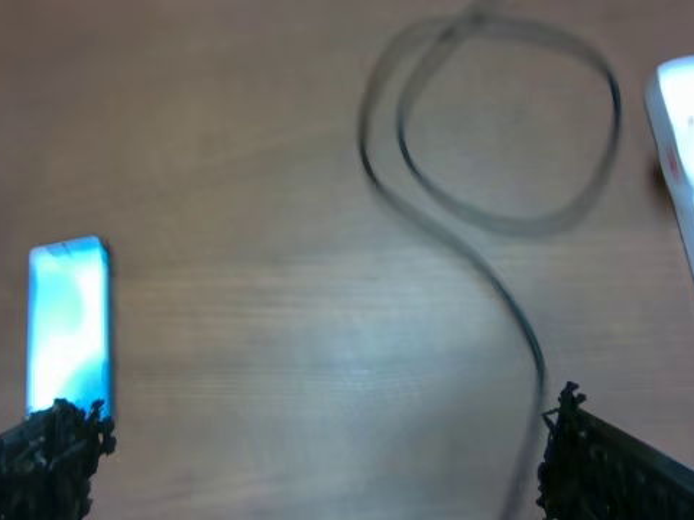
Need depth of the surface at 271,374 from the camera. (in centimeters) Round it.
The surface at 271,374 sits about 37 centimeters away.

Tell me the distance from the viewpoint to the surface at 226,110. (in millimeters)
Approximately 428 millimeters.

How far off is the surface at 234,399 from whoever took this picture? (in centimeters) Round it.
It's roughly 37 centimeters from the lens.

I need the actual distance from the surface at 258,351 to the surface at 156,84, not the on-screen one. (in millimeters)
approx 280 millimeters

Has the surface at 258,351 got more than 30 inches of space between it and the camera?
no

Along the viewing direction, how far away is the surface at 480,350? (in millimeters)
The surface at 480,350 sits about 350 millimeters away.

